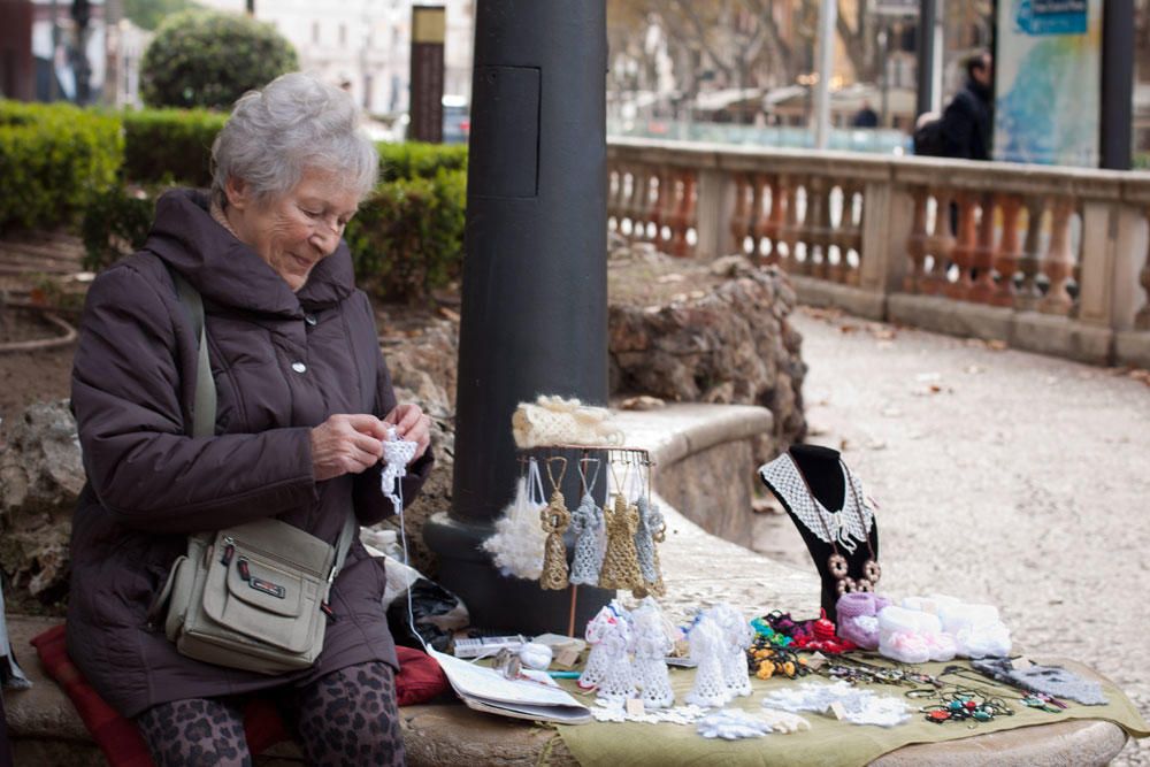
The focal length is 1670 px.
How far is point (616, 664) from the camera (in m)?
3.68
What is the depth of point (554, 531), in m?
3.76
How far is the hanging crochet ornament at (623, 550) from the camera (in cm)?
372.3
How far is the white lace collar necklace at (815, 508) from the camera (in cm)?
423.0
